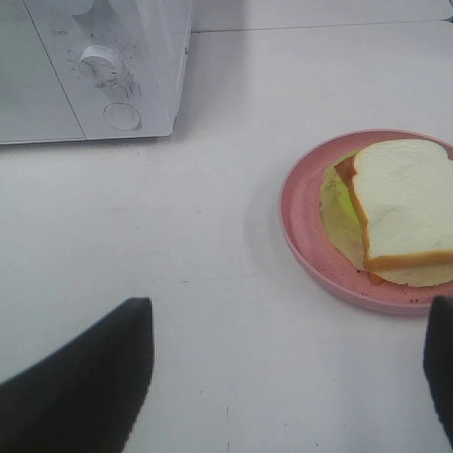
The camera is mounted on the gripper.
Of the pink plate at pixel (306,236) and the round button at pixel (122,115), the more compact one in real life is the round button.
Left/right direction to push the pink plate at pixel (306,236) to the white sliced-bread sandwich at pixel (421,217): right.
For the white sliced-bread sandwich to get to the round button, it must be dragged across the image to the left.
